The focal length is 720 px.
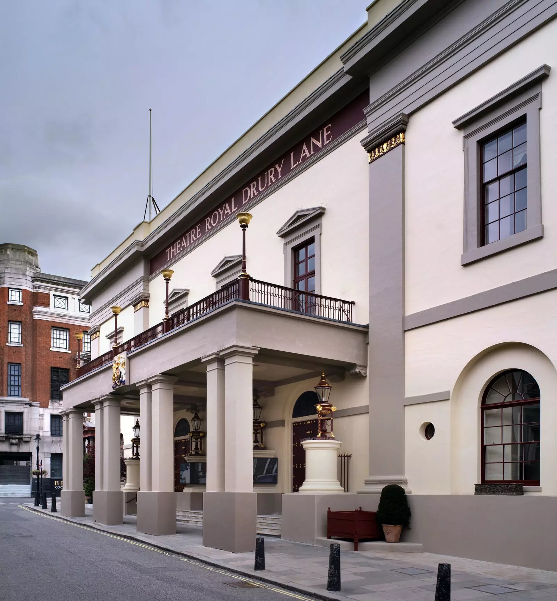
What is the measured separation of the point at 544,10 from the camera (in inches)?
563

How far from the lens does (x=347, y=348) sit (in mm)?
18016

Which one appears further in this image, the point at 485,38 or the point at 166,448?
the point at 166,448

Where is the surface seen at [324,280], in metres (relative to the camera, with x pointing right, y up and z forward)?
(1.32, 0.56, 20.33)

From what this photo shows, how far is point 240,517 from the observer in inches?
629

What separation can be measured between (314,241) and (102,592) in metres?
12.6

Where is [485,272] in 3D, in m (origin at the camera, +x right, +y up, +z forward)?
(4.34, 0.59, 15.05)

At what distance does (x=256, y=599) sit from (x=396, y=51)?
531 inches

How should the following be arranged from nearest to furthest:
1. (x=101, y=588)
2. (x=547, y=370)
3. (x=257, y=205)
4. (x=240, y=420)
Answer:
(x=101, y=588), (x=547, y=370), (x=240, y=420), (x=257, y=205)

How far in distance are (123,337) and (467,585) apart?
2643 centimetres

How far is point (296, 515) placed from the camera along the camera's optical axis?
17.1 metres

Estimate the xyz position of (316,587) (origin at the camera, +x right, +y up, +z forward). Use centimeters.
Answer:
(59, -447, 1116)

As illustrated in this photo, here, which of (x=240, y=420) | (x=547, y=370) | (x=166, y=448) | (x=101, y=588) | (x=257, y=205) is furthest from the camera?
(x=257, y=205)

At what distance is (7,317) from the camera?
197ft

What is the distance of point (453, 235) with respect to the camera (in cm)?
1598

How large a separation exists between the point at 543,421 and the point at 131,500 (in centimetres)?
1939

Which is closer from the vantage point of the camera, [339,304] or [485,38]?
[485,38]

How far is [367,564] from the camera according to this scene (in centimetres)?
1350

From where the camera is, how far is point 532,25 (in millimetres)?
14539

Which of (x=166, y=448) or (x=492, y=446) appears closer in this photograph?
(x=492, y=446)

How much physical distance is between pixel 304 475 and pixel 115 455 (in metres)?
7.40

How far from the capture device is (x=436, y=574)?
1241cm

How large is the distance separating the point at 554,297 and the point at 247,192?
1346cm
